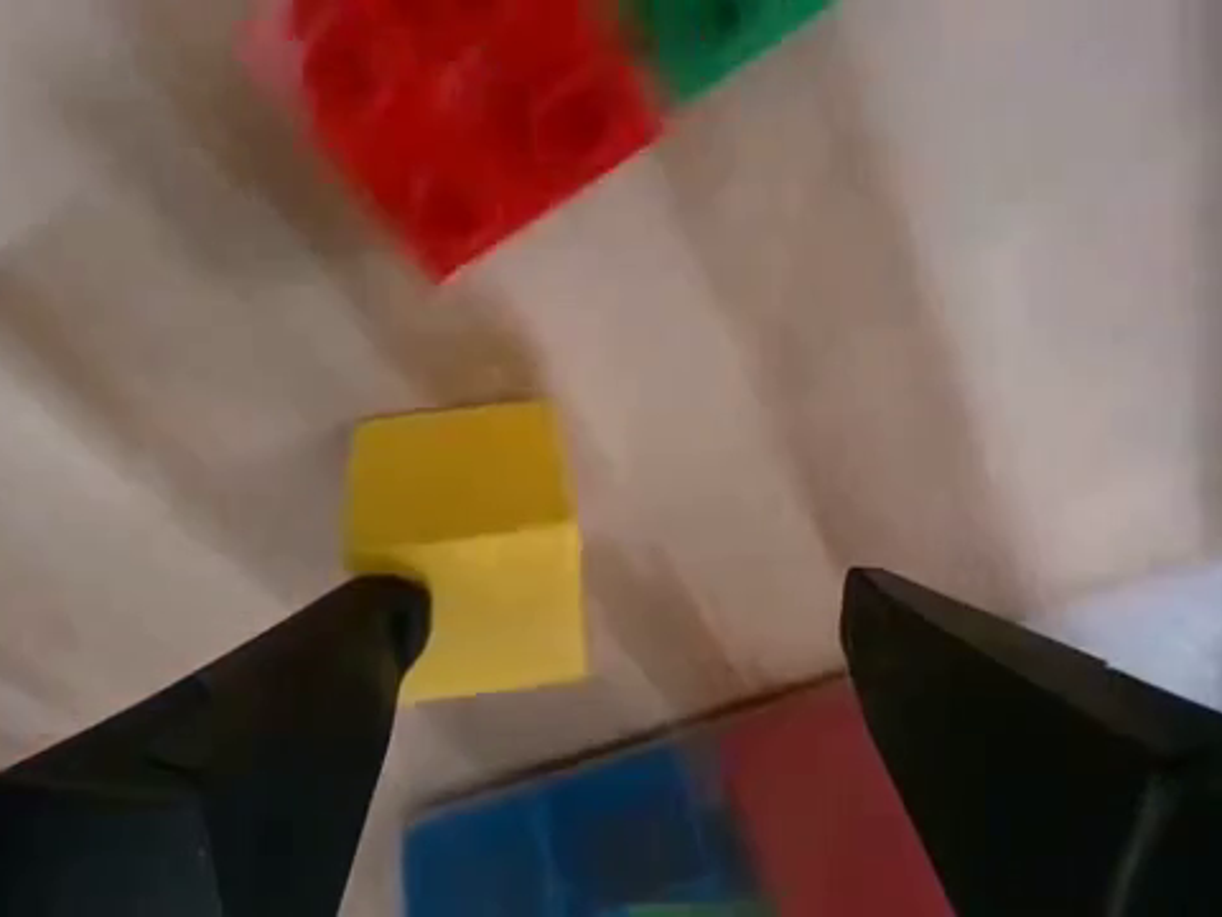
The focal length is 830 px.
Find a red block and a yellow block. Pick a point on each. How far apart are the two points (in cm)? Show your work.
Red block: at (459, 113), depth ≈ 7.6 cm
Yellow block: at (467, 546), depth ≈ 10.3 cm
Difference across the image ≈ 4.3 cm
Depth difference = 10.3 - 7.6 = 2.7 cm
Total distance = sqrt(difference across the image^2 + depth difference^2) = sqrt(4.3^2 + 2.7^2) = 5.1 cm
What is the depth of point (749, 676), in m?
0.17
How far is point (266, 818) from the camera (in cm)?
6.8
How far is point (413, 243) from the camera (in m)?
0.08
